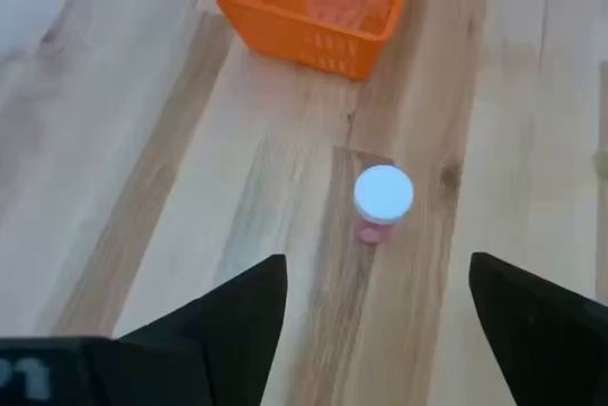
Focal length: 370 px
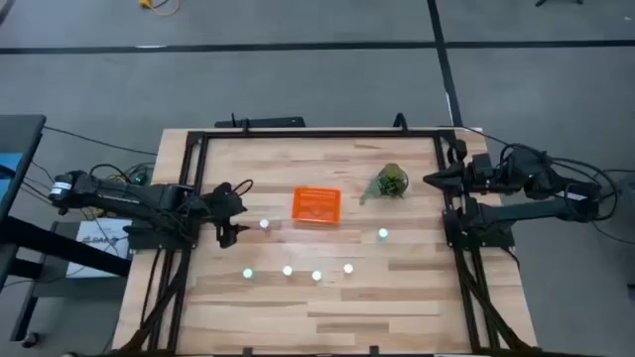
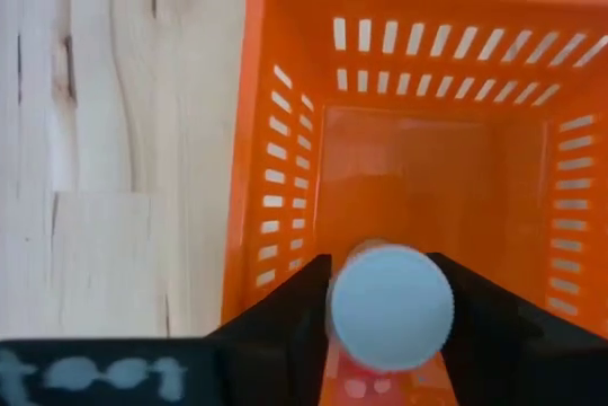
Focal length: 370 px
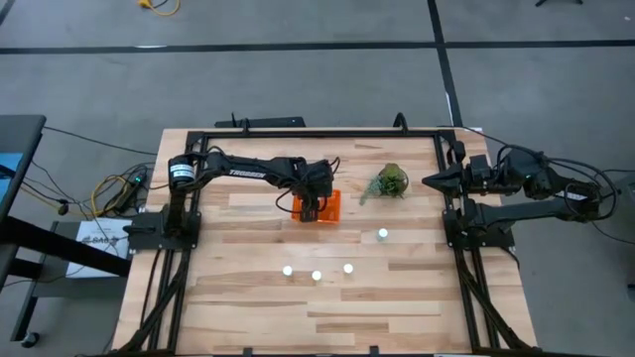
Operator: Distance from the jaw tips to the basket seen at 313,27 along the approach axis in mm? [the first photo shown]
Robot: Approximately 139 millimeters
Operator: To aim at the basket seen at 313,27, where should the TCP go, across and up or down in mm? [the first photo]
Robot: Left by 32 millimeters; up by 81 millimeters
